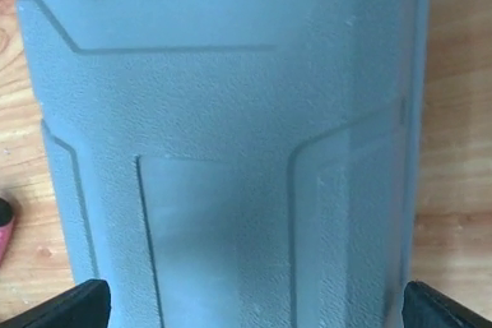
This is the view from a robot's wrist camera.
my fingertips and the grey case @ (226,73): how far apart, in m? A rough figure will do. Digits only. Answer: 0.06
